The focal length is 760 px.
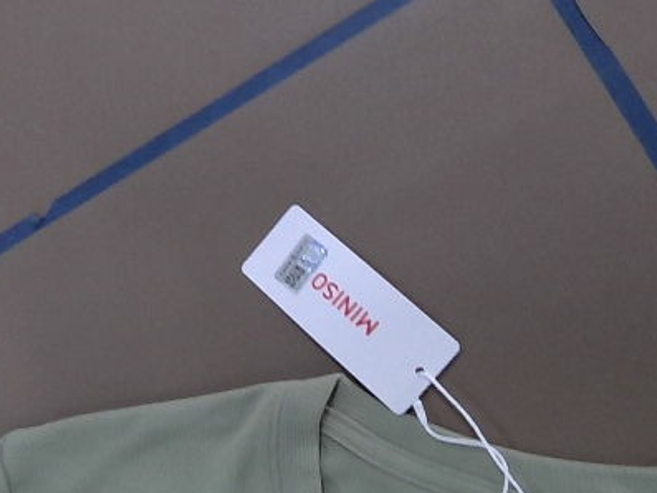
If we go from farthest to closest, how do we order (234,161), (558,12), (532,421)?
(234,161)
(558,12)
(532,421)

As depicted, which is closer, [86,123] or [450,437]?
[450,437]

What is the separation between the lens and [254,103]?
36.5 cm

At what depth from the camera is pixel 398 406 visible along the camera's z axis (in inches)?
12.77

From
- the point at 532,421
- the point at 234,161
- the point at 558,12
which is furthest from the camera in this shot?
the point at 234,161

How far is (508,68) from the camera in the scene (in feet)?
1.114

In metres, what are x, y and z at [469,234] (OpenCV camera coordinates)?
(0.060, -0.005, 0.331)

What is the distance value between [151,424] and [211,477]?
0.125 ft

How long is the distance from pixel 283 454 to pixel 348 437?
30mm

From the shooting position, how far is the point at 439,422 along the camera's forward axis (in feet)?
1.048

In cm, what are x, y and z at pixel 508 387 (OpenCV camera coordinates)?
(7.4, 5.8, 31.5)

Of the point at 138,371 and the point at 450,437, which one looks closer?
the point at 450,437

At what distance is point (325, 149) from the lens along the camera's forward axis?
35.3 centimetres

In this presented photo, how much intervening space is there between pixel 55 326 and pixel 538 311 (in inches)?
8.98

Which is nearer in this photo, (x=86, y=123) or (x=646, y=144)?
(x=646, y=144)

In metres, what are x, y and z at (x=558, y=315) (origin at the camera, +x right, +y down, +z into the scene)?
(0.094, 0.028, 0.316)

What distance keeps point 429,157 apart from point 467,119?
0.023 m

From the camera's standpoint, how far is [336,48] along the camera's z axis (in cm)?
36.0

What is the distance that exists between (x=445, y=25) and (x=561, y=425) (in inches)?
7.11

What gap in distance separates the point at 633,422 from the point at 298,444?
0.137 meters

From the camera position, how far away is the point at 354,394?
1.083 ft

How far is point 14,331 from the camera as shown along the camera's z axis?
1.236 ft

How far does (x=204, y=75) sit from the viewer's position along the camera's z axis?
1.228 feet
